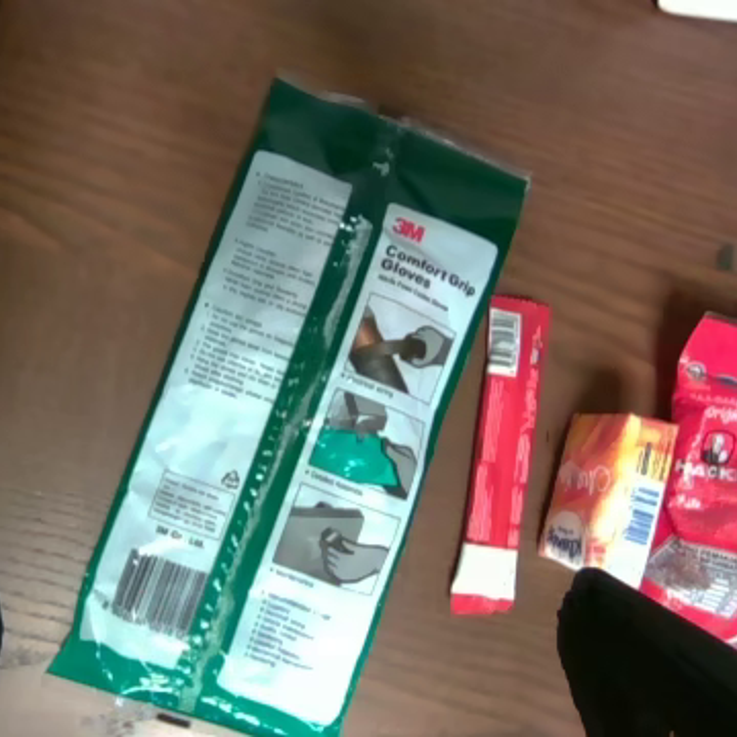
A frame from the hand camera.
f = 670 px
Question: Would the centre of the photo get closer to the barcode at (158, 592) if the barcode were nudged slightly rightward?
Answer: Yes

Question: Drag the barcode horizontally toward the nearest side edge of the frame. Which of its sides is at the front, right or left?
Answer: Left

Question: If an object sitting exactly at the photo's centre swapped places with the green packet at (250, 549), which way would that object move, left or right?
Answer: Left

